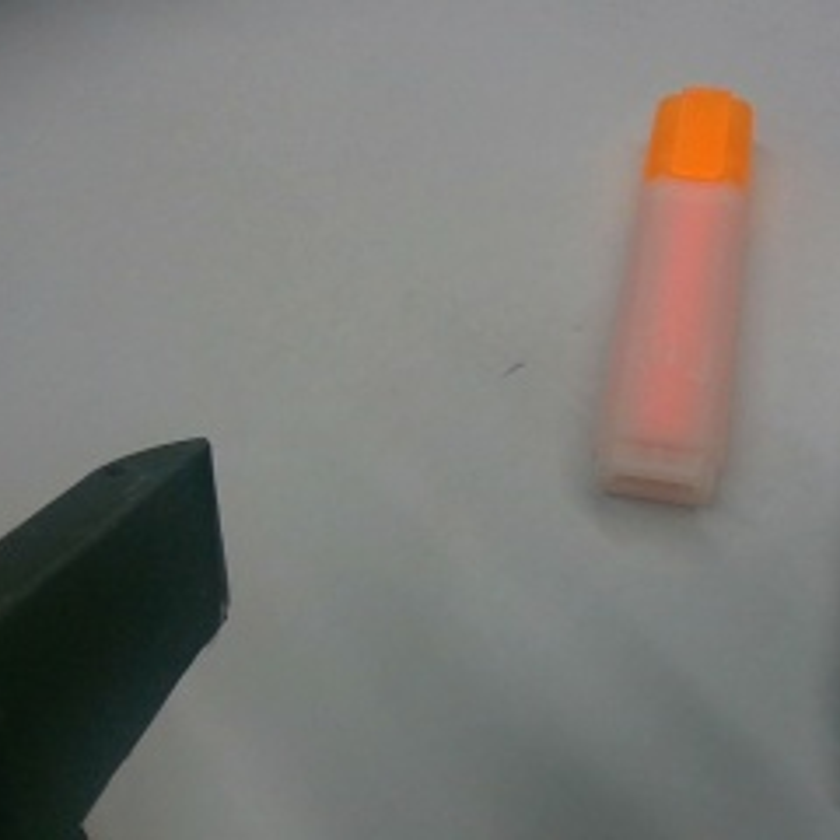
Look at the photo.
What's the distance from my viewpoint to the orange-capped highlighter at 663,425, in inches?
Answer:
Roughly 5.8 in.
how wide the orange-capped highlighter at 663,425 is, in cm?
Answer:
I'd say 2.4 cm.
